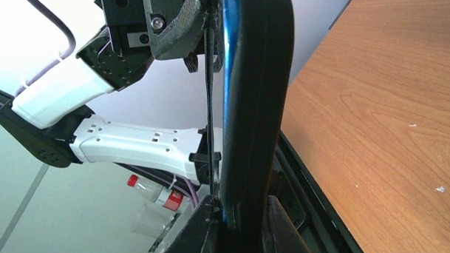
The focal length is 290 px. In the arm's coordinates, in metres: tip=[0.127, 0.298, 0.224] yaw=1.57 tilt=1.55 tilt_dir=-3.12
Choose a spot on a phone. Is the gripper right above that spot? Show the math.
Phone: pixel (230, 28)
Spot straight below the gripper: below the picture
Error right in the picture: about 0.048 m
Error up in the picture: about -0.010 m (measured in the arm's xy plane; from this camera angle, the point appears above the landing spot)
Picture right, in the arm's axes = (cos(yaw), sin(yaw)) = (cos(1.57), sin(1.57)) = (0.001, 1.000)
Picture up, in the arm's axes = (-sin(yaw), cos(yaw)) = (-1.000, 0.001)
Move = error right * picture right + error up * picture up = 0.048 * (0.001, 1.000) + (-0.010) * (-1.000, 0.001) = (0.010, 0.048) m
Goal = tip + move = (0.127, 0.298) + (0.010, 0.048) = (0.137, 0.346) m
Length of the move = sqrt(0.010^2 + 0.048^2) = 0.049 m
Lined up (within 0.02 m)? 0.049 >= 0.02, so no
